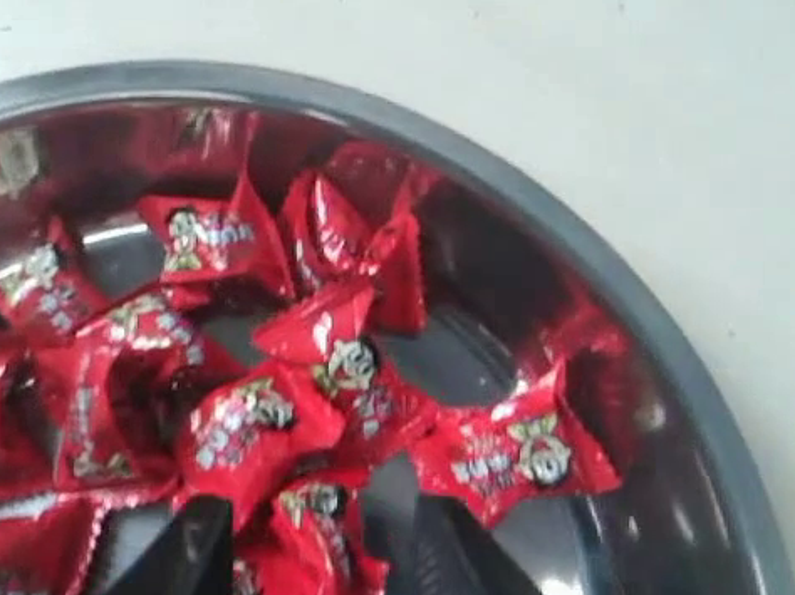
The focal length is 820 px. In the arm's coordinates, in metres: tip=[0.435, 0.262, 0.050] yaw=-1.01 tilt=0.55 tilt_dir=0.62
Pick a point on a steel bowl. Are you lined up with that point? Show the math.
Steel bowl: pixel (666, 565)
Going straight down, the gripper lands at: (332, 537)
Error right in the image: about 0.069 m
Error up in the image: about -0.004 m
Image right, in the arm's axes = (cos(yaw), sin(yaw)) = (cos(-1.01), sin(-1.01)) = (0.532, -0.847)
Image up, in the arm's axes = (-sin(yaw), cos(yaw)) = (0.847, 0.532)
Move = error right * image right + error up * image up = 0.069 * (0.532, -0.847) + (-0.004) * (0.847, 0.532) = (0.033, -0.061) m
Target = tip + move = (0.435, 0.262) + (0.033, -0.061) = (0.468, 0.201) m
Distance to move = sqrt(0.033^2 + (-0.061)^2) = 0.069 m
Lined up (within 0.02 m)? 0.069 >= 0.02, so no
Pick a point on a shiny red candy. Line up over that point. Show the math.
Shiny red candy: pixel (522, 448)
Going straight down, the gripper lands at: (332, 537)
Error right in the image: about 0.040 m
Error up in the image: about 0.019 m
Image right, in the arm's axes = (cos(yaw), sin(yaw)) = (cos(-1.01), sin(-1.01)) = (0.532, -0.847)
Image up, in the arm's axes = (-sin(yaw), cos(yaw)) = (0.847, 0.532)
Move = error right * image right + error up * image up = 0.040 * (0.532, -0.847) + 0.019 * (0.847, 0.532) = (0.037, -0.024) m
Target = tip + move = (0.435, 0.262) + (0.037, -0.024) = (0.472, 0.238) m
Distance to move = sqrt(0.037^2 + (-0.024)^2) = 0.044 m
Already lined up (within 0.02 m)? 0.044 >= 0.02, so no
